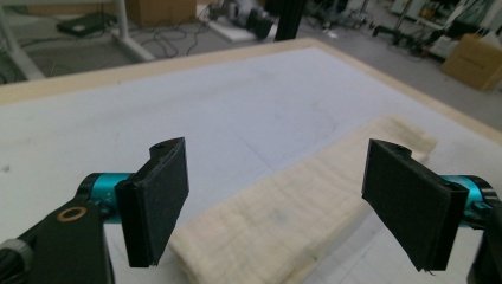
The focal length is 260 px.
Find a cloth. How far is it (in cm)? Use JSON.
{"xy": [257, 240], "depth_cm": 17.7}
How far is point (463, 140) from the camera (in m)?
0.36
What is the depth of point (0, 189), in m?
0.19
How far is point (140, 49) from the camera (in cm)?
161.1
